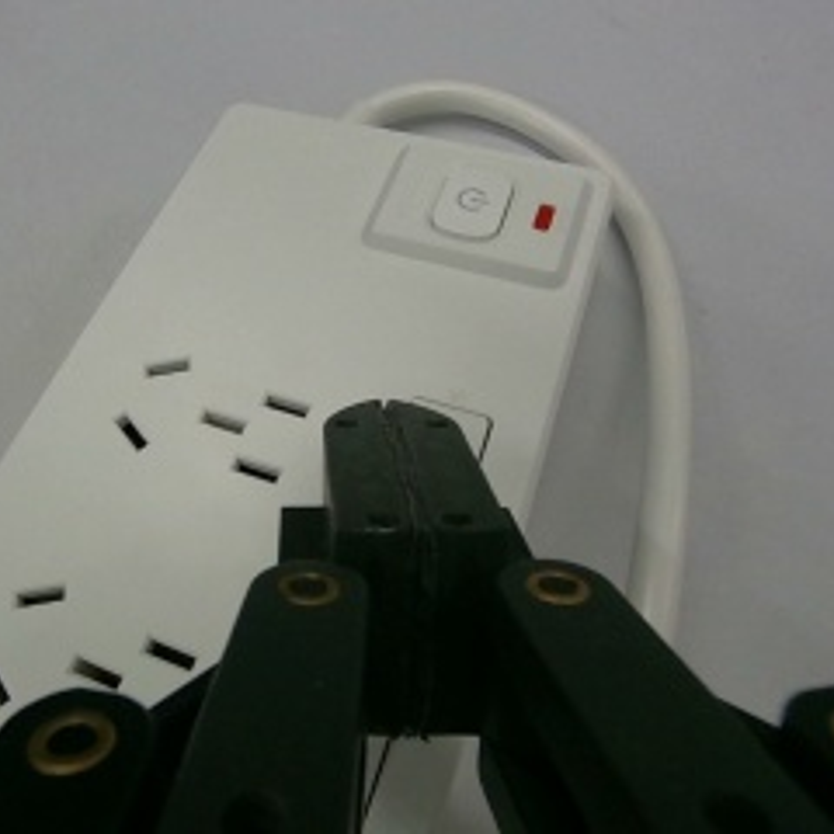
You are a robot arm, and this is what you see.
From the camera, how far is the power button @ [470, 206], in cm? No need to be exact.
About 14 cm from the camera.
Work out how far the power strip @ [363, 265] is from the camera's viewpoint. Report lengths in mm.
The depth is 142 mm.
